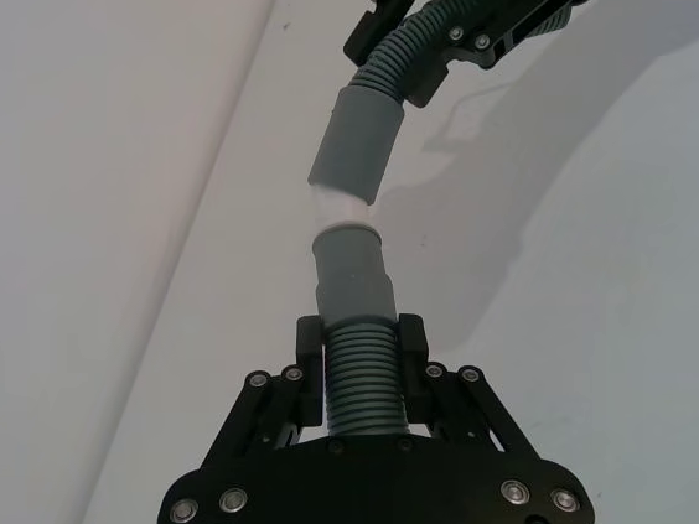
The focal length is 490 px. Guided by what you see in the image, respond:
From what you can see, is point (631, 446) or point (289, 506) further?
point (631, 446)

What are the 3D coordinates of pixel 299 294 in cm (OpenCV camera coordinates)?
(-2.9, 1.9, 27.9)

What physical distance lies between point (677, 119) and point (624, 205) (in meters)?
0.06

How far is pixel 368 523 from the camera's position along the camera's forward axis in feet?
0.26

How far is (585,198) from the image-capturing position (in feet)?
0.80

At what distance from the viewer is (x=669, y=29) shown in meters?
0.28

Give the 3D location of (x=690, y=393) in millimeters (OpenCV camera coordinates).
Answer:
(126, 49, 179)

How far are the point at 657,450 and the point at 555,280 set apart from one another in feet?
0.26

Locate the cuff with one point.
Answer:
(357, 141)

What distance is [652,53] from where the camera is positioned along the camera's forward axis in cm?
27.6

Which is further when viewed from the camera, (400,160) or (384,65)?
(400,160)

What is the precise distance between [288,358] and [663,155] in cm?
21.3

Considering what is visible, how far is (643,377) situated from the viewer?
18.8 cm

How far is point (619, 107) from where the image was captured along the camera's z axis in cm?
26.5

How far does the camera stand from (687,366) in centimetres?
18.4

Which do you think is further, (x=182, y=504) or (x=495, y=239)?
(x=495, y=239)

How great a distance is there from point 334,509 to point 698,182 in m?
0.23

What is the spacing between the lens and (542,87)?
296 mm

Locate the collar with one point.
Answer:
(353, 268)
